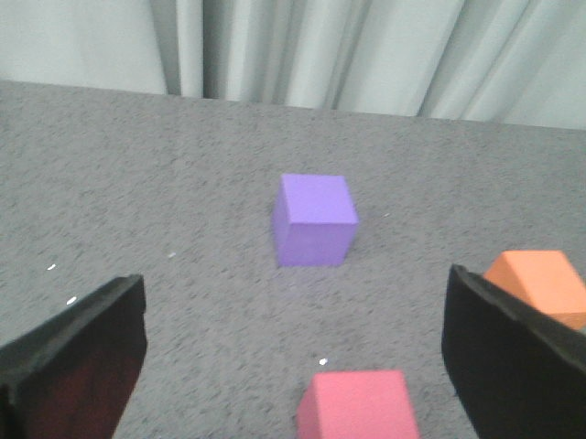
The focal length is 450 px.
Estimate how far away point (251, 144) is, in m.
0.530
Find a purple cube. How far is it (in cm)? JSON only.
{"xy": [314, 215], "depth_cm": 38.1}
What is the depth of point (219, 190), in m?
0.467
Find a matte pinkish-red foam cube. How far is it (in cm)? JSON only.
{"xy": [364, 404], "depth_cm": 27.4}
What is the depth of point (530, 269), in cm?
37.9
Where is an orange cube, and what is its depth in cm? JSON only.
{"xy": [540, 278], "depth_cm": 37.4}
